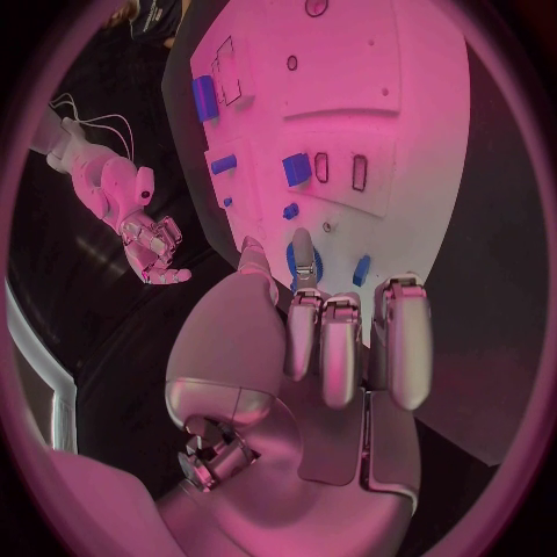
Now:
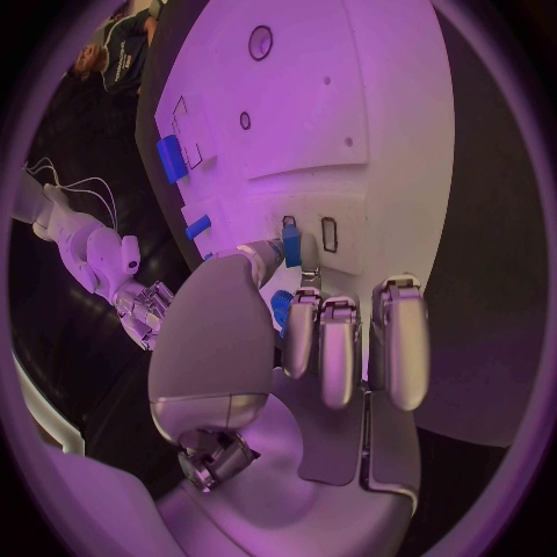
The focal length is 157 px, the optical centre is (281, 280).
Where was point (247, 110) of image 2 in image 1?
[296, 54]
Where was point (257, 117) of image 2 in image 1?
[303, 62]
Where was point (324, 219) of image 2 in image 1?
[356, 157]
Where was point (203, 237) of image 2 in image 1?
[225, 177]
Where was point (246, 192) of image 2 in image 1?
[280, 131]
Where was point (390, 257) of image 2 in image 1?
[414, 204]
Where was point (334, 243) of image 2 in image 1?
[363, 181]
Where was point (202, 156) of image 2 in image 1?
[242, 91]
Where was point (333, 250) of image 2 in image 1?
[361, 188]
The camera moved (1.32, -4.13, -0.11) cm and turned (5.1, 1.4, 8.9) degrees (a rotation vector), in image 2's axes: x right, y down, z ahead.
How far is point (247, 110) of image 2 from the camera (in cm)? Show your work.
In image 1: (296, 54)
Lens distortion: too large to triangulate
Estimated depth ≈ 9.7 cm
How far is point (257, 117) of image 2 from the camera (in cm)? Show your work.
In image 1: (303, 62)
Lens distortion: too large to triangulate
Estimated depth ≈ 9.6 cm
